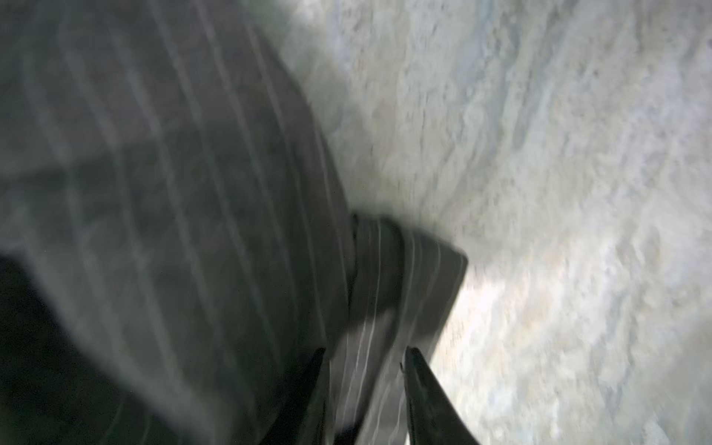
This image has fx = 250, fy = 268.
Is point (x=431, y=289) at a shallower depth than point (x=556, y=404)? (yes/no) Yes
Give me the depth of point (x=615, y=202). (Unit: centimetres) 10.2 cm
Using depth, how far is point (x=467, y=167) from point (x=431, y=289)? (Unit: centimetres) 4.9 cm
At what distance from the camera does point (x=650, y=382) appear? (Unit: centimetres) 12.4 cm
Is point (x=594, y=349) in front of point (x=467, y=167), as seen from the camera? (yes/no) No
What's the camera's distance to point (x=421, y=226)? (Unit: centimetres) 10.6 cm
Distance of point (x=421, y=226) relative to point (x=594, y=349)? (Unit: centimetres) 10.3 cm
